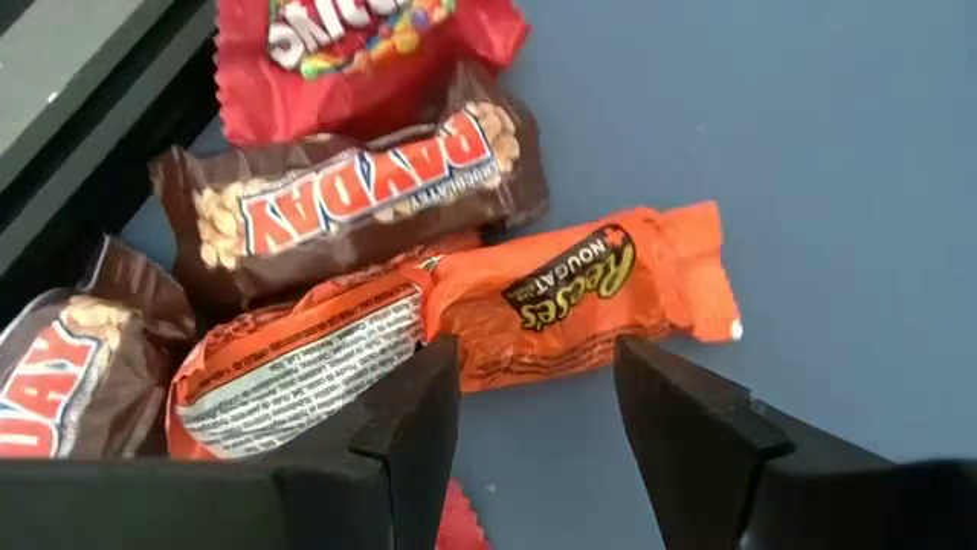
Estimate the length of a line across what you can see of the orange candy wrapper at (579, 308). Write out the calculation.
Actual span ≈ 3.2 cm
Edge pixels: (563, 229), (591, 368)
Span in pixels = √((591 − 563)² + (368 − 229)²) = 142 px
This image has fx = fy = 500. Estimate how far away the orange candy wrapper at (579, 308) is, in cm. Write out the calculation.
Depth = focal length × actual span ÷ span in pixels = 500 × 3.2 ÷ 142 = 11.3 cm
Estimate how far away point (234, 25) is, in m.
0.112
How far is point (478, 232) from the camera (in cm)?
11.6
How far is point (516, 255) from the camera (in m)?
0.107
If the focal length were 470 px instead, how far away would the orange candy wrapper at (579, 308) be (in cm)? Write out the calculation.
Depth = focal length × actual span ÷ span in pixels = 470 × 3.2 ÷ 142 = 10.6 cm
